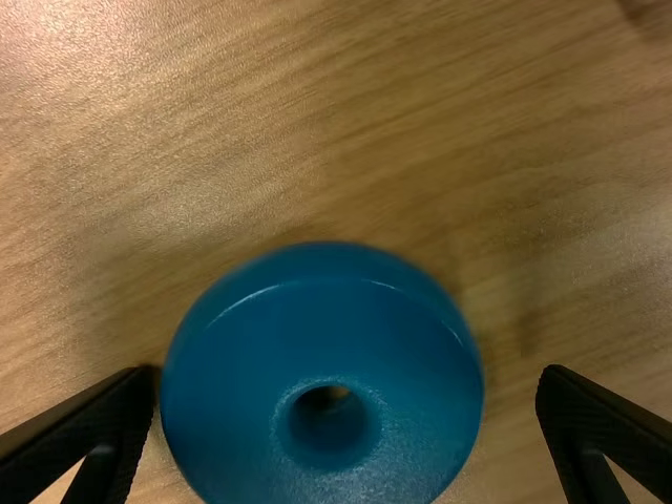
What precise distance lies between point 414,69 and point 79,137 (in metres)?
0.07

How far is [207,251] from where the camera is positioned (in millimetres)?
89

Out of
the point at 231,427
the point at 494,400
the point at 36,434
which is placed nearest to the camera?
the point at 36,434

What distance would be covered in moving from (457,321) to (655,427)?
0.04m

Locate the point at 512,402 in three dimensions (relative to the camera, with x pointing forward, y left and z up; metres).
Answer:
(0.107, -0.045, -0.040)

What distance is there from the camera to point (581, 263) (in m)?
0.10

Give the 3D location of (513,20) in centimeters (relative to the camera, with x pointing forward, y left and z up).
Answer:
(8.1, -3.5, 4.6)

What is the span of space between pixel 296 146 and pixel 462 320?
0.05 meters

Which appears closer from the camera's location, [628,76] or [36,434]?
[36,434]

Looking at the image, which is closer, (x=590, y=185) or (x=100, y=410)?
(x=100, y=410)

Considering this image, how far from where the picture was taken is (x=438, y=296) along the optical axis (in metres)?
0.09

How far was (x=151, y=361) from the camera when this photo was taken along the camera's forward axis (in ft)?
0.31

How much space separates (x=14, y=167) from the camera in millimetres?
82

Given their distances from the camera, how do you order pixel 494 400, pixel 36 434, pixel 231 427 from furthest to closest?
pixel 494 400 > pixel 231 427 > pixel 36 434

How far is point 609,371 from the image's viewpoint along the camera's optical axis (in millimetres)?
106

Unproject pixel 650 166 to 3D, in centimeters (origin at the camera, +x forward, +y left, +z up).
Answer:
(9.2, -7.0, 1.9)

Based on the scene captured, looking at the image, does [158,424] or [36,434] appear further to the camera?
[158,424]

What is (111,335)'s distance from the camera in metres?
0.09

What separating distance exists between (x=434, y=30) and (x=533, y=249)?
0.05 meters

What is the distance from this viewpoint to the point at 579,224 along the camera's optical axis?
0.10 m

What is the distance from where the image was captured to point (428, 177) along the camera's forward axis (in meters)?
0.09

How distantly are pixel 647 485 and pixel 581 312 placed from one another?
0.169 feet

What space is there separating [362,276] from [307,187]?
0.02 m
